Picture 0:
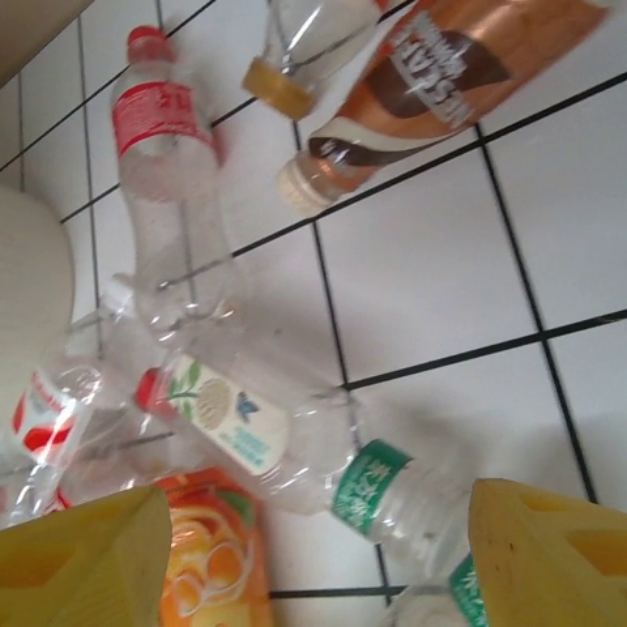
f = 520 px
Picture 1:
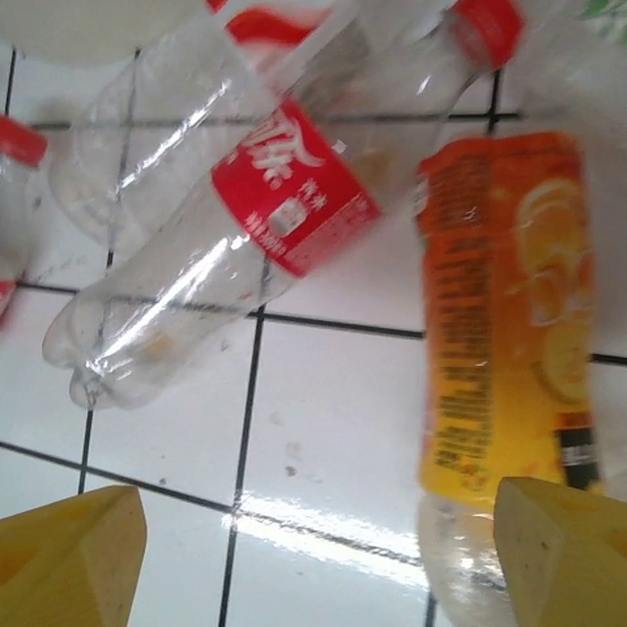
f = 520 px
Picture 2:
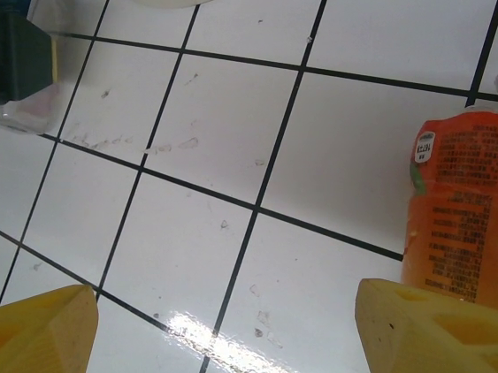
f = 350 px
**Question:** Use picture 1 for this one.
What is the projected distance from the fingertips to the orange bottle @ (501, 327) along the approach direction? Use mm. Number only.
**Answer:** 79

